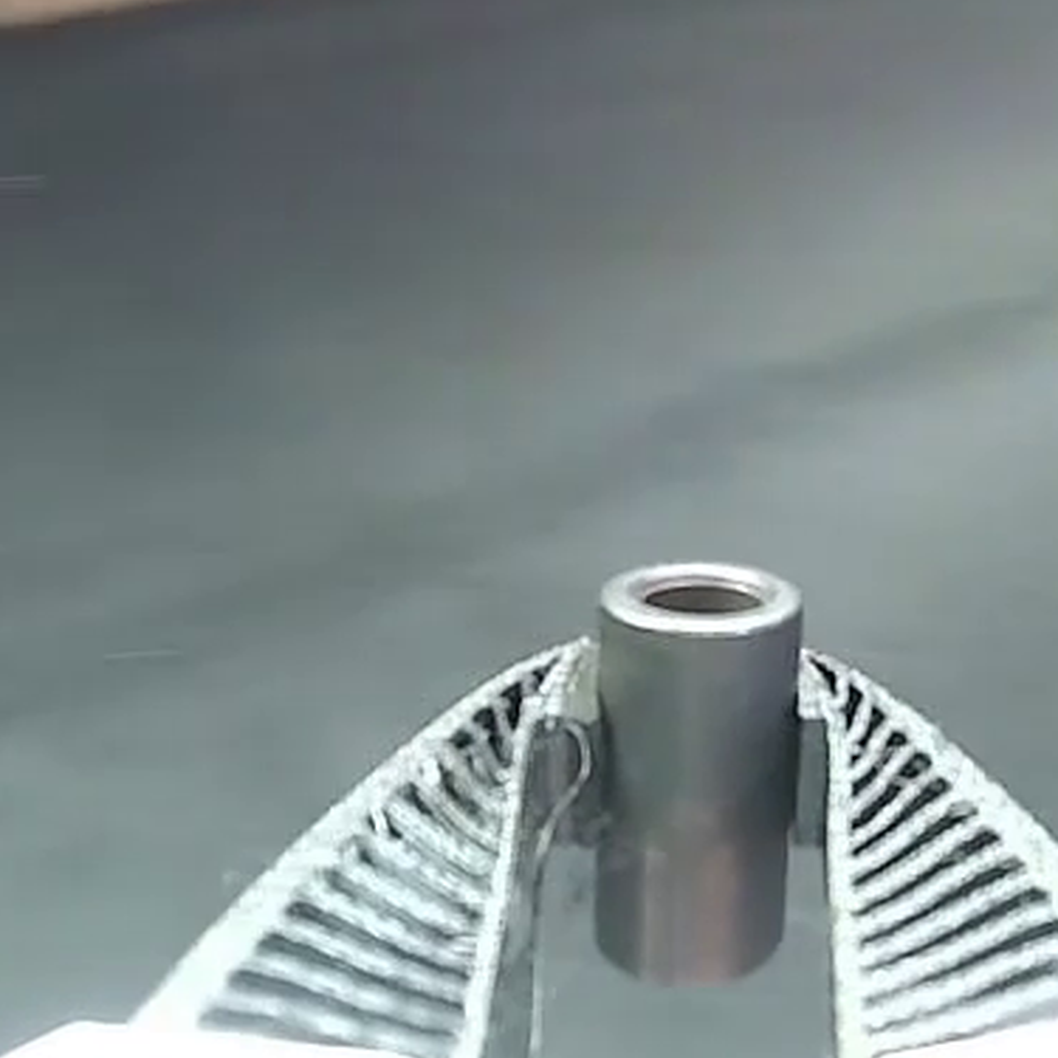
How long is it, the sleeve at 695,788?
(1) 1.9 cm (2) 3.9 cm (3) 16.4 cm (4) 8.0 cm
(2)
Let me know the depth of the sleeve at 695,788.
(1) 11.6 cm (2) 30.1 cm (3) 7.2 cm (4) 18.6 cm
(1)
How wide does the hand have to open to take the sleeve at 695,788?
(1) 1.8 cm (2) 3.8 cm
(1)
